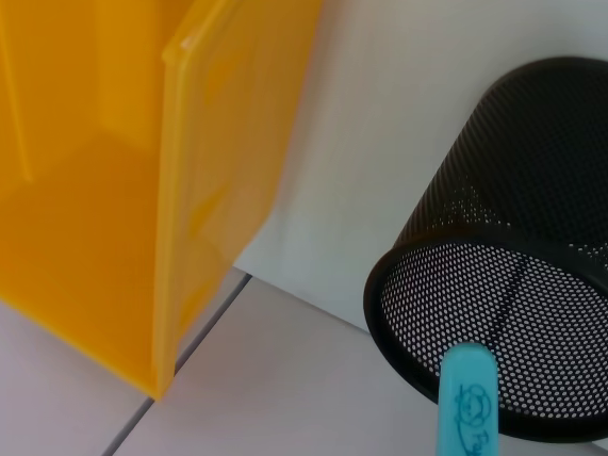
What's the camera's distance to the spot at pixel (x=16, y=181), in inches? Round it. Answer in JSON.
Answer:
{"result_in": 13}
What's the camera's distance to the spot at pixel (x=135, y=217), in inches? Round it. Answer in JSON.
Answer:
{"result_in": 13}
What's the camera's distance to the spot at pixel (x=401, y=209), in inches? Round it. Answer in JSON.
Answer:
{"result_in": 12}
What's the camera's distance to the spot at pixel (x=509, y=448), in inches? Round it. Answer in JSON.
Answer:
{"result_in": 14}
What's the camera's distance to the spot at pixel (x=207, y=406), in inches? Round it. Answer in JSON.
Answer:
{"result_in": 14}
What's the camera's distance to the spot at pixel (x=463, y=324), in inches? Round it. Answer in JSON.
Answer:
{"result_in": 9}
